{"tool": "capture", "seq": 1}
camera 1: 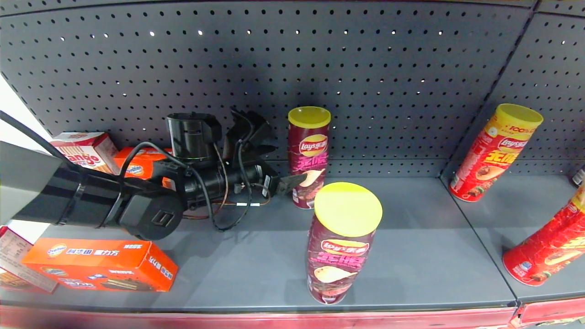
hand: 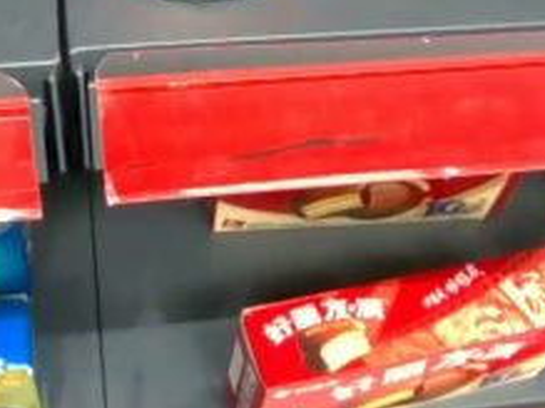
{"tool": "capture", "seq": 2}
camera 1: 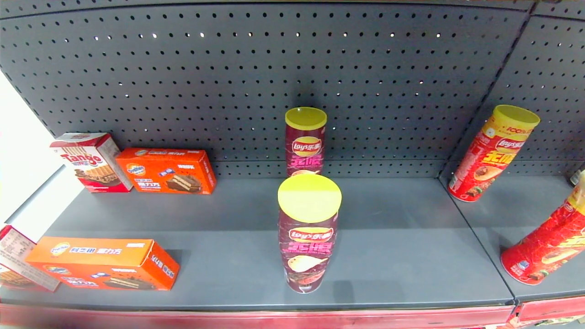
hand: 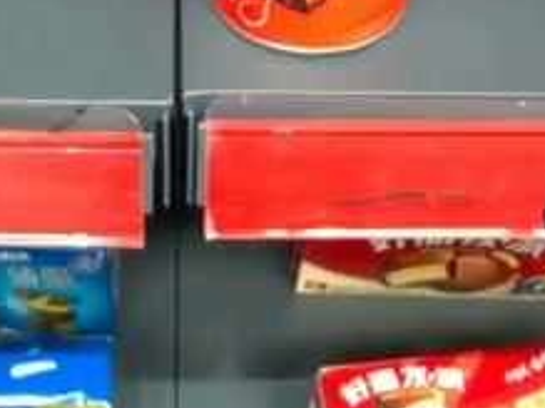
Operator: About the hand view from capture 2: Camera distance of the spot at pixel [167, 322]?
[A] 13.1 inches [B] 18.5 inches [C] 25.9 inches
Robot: C
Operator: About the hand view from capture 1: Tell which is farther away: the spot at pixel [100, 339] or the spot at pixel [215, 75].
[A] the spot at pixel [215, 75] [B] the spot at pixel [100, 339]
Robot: B
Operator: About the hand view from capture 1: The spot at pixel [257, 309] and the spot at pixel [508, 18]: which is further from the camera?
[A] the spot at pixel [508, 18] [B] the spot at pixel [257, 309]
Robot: B
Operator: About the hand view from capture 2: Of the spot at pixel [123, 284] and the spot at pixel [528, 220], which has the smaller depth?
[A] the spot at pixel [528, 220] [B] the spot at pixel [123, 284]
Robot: A
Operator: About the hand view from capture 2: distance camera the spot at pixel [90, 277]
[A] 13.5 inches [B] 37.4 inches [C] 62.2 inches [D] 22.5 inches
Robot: D
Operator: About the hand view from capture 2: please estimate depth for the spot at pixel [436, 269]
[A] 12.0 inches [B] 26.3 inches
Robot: B
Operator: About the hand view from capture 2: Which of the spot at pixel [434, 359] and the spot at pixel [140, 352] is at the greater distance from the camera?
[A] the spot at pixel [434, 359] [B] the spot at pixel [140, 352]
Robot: B
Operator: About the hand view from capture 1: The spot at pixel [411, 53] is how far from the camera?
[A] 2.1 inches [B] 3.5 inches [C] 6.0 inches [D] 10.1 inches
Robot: D
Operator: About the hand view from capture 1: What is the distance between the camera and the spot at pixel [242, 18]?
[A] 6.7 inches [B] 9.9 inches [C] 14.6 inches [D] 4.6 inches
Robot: B
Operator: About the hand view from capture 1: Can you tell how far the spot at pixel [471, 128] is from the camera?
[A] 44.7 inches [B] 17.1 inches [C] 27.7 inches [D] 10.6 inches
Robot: D
